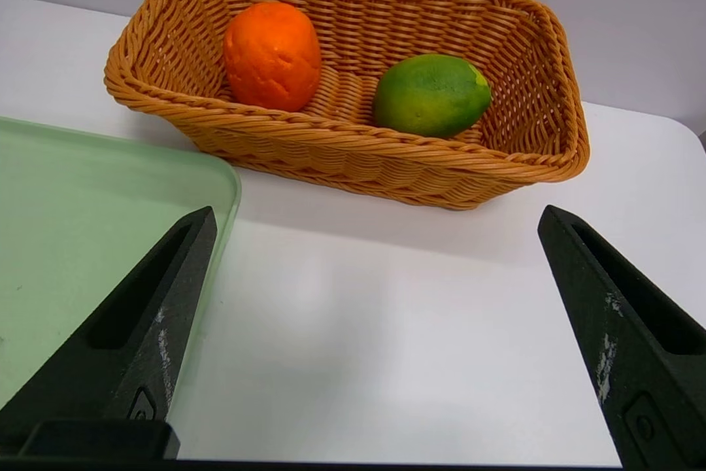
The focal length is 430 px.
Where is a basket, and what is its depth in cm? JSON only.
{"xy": [319, 144], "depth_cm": 24.9}
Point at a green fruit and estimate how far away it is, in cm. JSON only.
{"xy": [433, 89], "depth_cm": 29.9}
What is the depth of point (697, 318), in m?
0.314
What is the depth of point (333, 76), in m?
0.391
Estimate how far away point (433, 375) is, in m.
0.266
